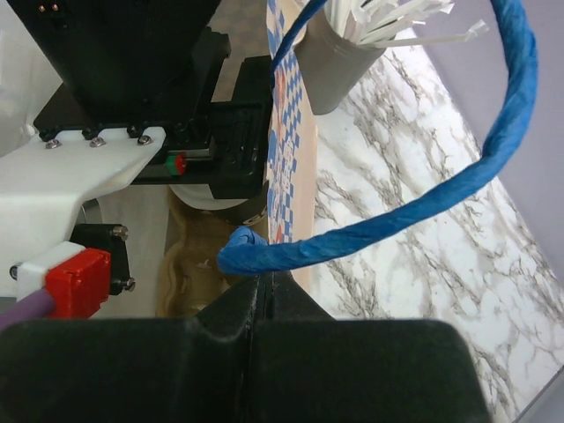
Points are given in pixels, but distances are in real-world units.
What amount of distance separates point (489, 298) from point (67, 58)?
2.109ft

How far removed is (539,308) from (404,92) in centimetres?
45.0

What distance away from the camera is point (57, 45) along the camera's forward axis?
0.126 meters

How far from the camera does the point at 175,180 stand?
0.151 meters

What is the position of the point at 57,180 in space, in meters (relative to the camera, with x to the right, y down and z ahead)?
(-0.076, -0.011, 0.114)

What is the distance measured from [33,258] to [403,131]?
0.591 m

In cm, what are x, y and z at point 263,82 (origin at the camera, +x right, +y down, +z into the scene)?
(-1.1, -7.1, 18.7)

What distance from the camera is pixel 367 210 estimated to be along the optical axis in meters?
0.537

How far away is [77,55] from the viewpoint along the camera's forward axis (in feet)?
0.422

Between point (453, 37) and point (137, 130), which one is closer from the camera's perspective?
point (137, 130)

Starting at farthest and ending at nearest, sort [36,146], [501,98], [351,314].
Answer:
[501,98], [351,314], [36,146]

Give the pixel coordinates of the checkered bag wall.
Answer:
[287, 168]

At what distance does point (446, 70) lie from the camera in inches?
25.70

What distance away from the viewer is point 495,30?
548 millimetres

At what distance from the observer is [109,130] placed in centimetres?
14.5

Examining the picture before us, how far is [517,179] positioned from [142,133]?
0.679 metres

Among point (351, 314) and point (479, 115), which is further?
point (479, 115)

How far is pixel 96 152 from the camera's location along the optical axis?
13.4 cm
